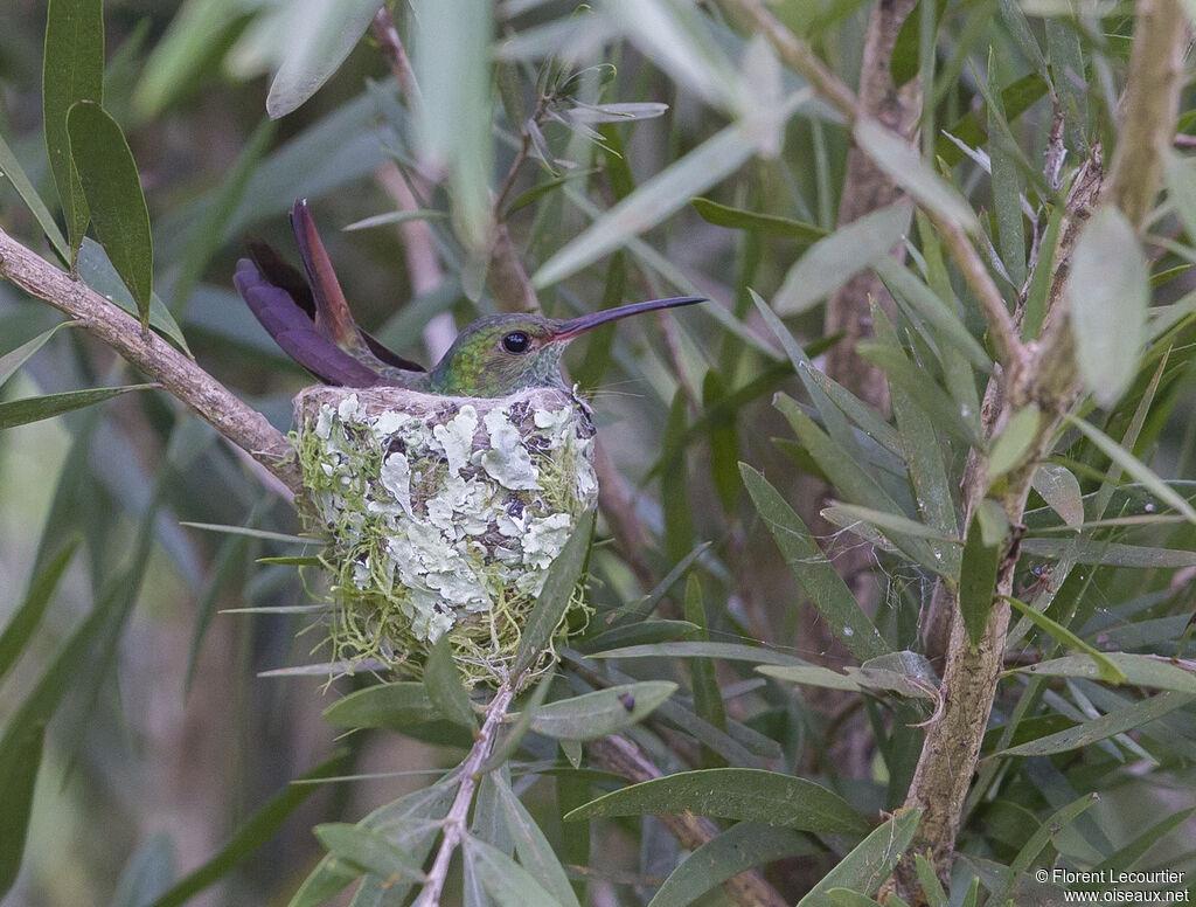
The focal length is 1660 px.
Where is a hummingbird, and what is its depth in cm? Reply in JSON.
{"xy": [369, 361], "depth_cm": 25.7}
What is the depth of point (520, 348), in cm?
25.1
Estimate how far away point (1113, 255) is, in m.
0.137
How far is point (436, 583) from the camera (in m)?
0.202
